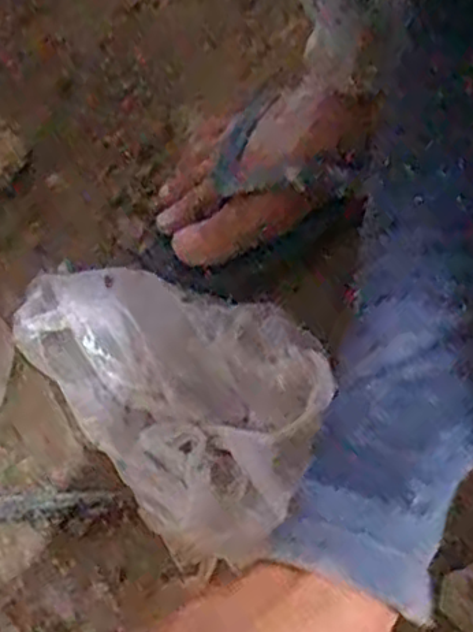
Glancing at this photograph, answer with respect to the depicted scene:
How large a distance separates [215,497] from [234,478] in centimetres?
1.7

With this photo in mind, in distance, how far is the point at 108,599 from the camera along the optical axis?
48.5 cm

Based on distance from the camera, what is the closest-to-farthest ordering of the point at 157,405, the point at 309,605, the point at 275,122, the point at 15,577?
the point at 309,605, the point at 15,577, the point at 157,405, the point at 275,122

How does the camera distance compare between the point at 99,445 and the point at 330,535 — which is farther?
the point at 99,445

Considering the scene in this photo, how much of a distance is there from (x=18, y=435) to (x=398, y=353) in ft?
0.965

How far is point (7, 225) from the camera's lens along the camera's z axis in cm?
61.0

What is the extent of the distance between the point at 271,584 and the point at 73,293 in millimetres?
304

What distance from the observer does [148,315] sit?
55.3cm

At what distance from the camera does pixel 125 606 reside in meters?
0.483

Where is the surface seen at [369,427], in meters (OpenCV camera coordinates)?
(0.048, 0.040, 0.310)

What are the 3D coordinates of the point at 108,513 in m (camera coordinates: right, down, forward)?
(-0.077, 0.119, 0.502)

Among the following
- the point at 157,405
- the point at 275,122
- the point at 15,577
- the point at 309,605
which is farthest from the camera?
the point at 275,122

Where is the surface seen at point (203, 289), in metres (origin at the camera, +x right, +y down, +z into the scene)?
(-0.022, -0.017, 0.557)

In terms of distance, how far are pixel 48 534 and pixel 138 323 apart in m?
0.145

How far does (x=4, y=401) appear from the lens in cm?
52.6

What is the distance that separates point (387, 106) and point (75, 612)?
35.2cm

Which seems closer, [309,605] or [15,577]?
[309,605]

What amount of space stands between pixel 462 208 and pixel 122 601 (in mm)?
307

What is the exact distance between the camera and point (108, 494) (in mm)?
505

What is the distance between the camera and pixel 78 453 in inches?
20.62

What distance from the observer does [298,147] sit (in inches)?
22.57

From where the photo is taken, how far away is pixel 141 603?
1.585ft

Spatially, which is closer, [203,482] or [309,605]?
[309,605]
